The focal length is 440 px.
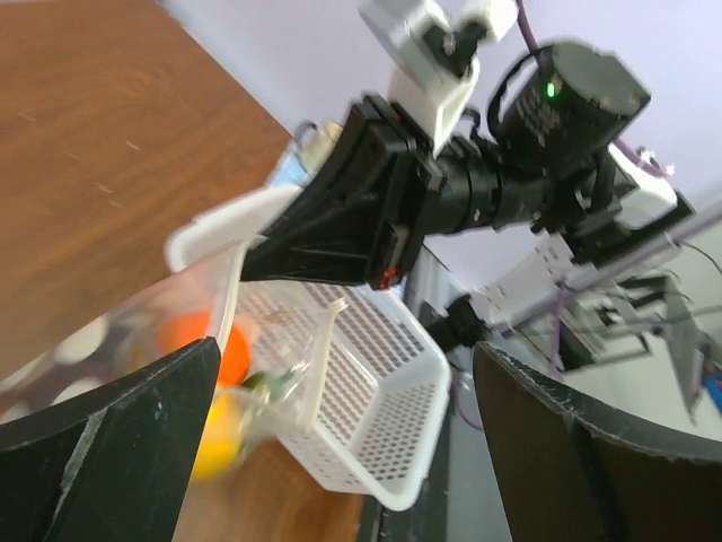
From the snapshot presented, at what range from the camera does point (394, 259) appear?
0.868ft

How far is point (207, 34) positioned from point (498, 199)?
0.834m

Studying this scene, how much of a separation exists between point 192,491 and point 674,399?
265.8 cm

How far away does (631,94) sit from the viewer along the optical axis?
231 mm

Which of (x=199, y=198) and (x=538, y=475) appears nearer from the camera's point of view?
(x=538, y=475)

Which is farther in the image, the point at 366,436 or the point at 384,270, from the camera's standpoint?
the point at 366,436

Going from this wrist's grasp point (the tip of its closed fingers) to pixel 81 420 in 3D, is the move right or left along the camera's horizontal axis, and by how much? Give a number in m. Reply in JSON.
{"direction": "left", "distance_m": 0.044}

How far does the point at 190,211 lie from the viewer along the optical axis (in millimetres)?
577

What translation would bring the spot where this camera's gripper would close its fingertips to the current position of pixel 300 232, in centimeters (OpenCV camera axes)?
(-3.1, -4.9, 10.4)

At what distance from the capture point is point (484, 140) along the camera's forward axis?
11.23 inches

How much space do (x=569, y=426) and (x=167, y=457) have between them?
0.307 ft

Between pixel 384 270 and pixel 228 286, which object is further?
pixel 384 270

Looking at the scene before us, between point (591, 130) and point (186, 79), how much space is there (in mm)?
699

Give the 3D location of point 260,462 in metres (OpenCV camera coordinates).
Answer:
(-0.114, 0.197, 0.459)

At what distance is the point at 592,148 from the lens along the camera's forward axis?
0.244 metres

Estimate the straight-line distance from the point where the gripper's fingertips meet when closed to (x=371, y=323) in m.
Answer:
0.493

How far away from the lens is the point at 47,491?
0.224ft

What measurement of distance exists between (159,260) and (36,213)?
12.2 cm

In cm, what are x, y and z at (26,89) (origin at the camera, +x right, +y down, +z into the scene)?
(-38.9, -21.0, 49.5)

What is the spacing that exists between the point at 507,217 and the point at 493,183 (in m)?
0.027

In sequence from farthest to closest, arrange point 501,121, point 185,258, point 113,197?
point 113,197, point 185,258, point 501,121

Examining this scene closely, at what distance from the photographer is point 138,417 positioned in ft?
0.312

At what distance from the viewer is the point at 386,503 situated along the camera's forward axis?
16.26 inches

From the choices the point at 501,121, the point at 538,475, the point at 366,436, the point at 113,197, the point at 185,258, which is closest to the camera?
the point at 538,475

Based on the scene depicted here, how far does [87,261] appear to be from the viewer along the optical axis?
439 millimetres

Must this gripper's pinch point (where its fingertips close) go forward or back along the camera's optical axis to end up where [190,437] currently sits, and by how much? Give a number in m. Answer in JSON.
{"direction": "back", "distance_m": 0.025}

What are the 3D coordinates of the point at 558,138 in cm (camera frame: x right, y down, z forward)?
(10.4, -7.4, 23.7)
